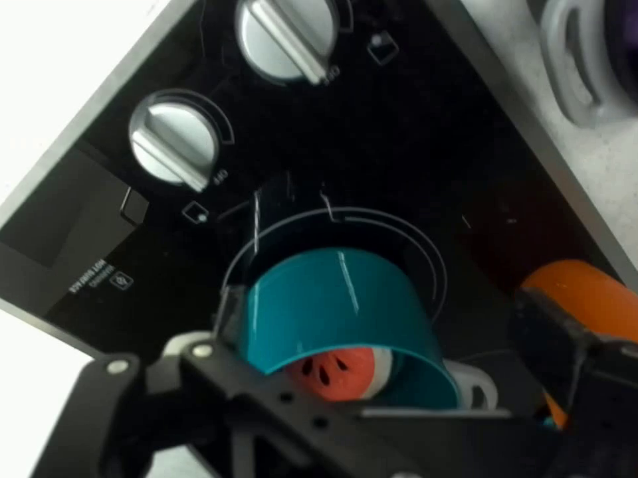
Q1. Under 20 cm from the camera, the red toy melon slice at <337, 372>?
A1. No

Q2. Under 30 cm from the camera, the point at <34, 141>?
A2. Yes

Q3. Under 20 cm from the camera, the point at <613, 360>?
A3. Yes

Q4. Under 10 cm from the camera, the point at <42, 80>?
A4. No

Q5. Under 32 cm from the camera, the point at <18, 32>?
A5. Yes

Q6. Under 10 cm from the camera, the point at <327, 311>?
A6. No

